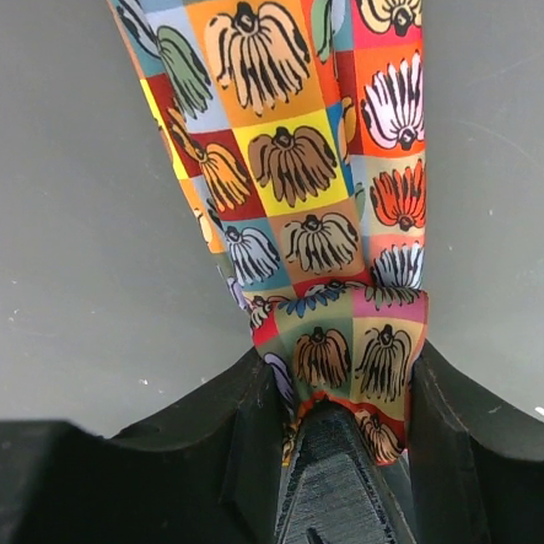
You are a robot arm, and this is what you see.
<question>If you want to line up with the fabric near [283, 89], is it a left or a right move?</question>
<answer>left</answer>
